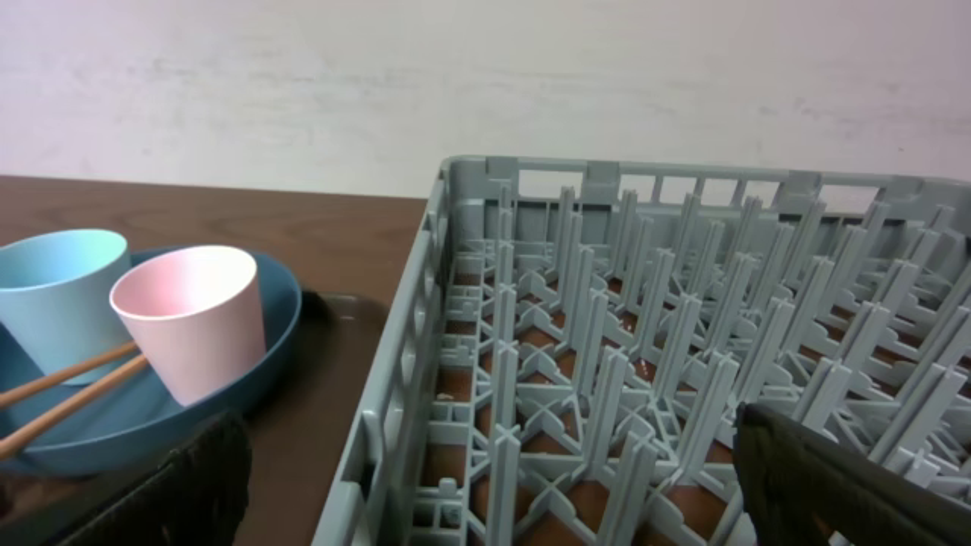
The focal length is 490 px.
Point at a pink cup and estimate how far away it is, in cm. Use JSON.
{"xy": [184, 332], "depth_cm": 25.9}
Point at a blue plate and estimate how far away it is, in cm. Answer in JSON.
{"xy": [102, 445], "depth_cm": 23.4}
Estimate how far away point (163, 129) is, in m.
0.593
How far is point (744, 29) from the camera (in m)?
0.491
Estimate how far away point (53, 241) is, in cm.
31.6
